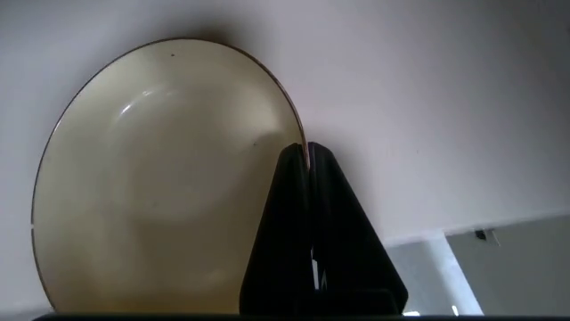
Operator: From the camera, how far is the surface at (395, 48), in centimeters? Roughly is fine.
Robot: Approx. 16 centimeters.
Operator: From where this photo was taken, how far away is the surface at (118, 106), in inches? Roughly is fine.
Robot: Approx. 7 inches.
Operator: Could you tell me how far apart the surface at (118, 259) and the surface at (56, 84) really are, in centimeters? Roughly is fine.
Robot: Approx. 13 centimeters.
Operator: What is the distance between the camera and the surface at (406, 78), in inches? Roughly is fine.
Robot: Approx. 6 inches.
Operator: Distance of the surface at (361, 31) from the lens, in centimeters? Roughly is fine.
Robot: Approx. 17 centimeters.
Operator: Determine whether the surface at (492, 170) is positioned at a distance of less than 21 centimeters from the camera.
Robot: Yes.
